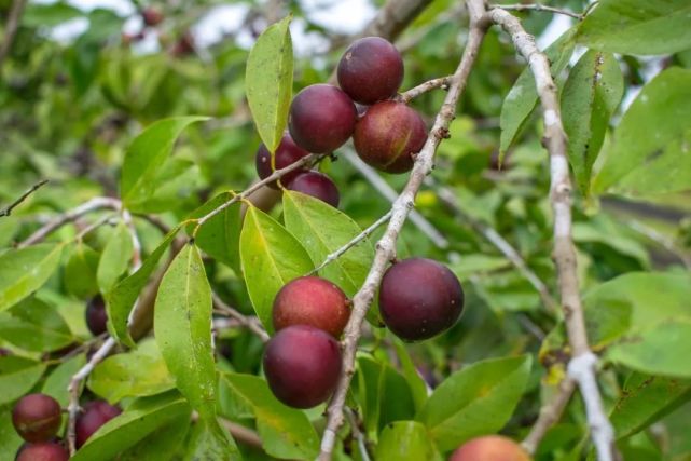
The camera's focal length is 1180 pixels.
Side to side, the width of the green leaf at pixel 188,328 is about 1.7 cm.
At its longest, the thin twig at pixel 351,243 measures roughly 3.0 cm.
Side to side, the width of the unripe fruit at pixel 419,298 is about 2.4 cm.
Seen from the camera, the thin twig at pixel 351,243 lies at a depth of 33.8 cm.
